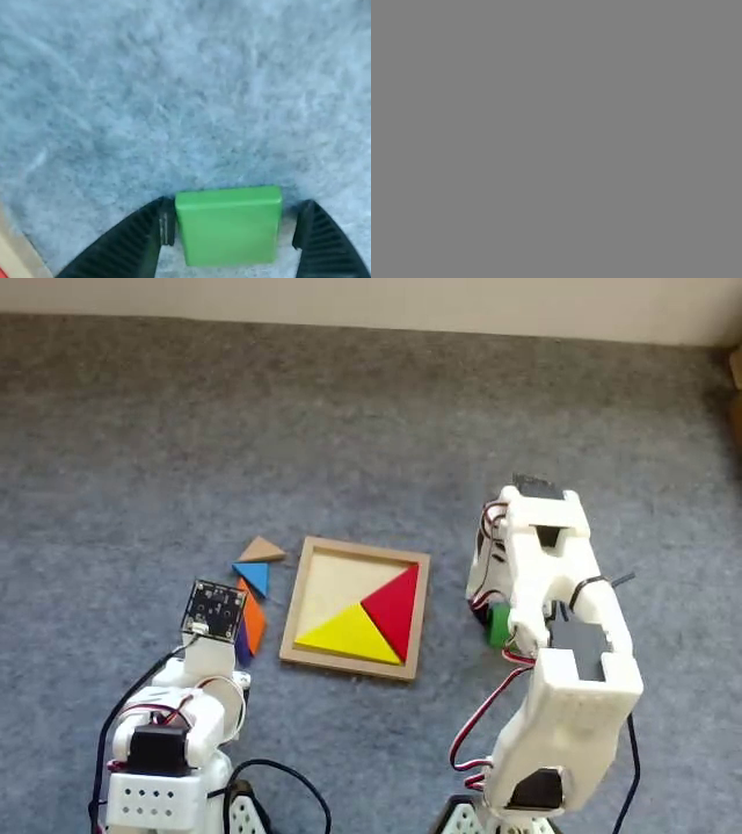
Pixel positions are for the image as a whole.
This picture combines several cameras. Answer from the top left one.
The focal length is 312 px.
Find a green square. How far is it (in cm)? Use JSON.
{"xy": [228, 223], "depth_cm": 10.8}
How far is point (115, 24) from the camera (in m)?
0.077
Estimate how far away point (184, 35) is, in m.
0.079
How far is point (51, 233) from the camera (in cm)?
12.5
